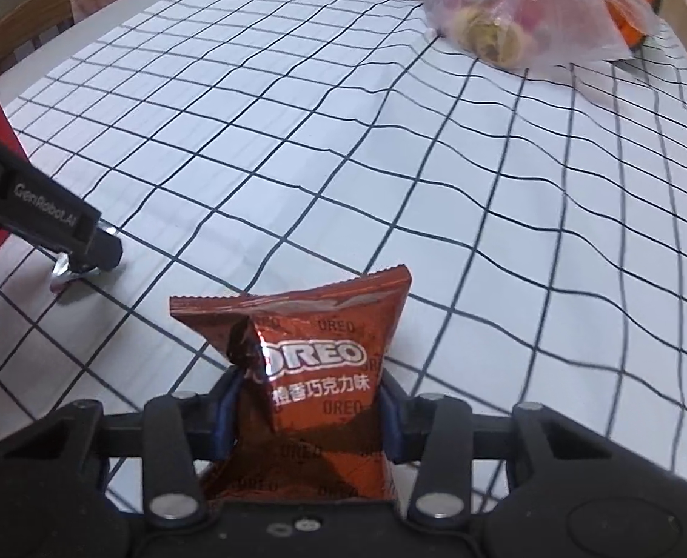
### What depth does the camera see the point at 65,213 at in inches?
5 inches from the camera.

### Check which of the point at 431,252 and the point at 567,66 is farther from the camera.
The point at 567,66 is further.

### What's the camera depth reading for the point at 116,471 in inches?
6 inches.

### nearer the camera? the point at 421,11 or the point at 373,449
The point at 373,449, by the look of it.

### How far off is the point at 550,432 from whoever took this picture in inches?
Close to 3 inches.

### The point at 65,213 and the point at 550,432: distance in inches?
Around 6 inches.

